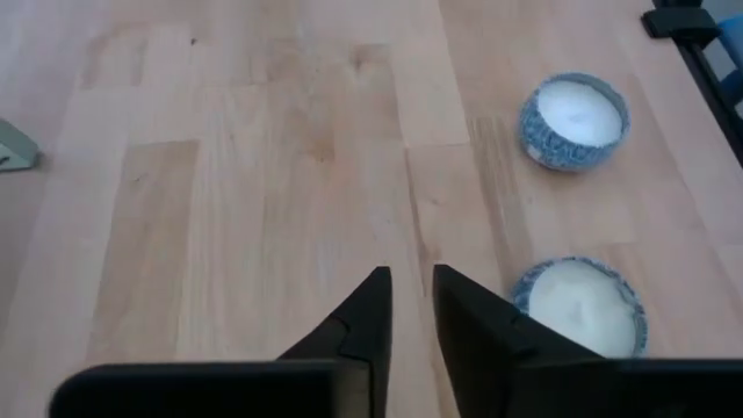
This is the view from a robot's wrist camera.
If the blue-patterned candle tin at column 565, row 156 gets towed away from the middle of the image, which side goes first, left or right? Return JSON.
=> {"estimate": "right"}
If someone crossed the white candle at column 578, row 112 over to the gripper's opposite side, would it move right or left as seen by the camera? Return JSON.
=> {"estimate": "left"}
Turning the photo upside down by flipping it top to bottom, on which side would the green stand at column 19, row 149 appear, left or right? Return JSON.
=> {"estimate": "left"}
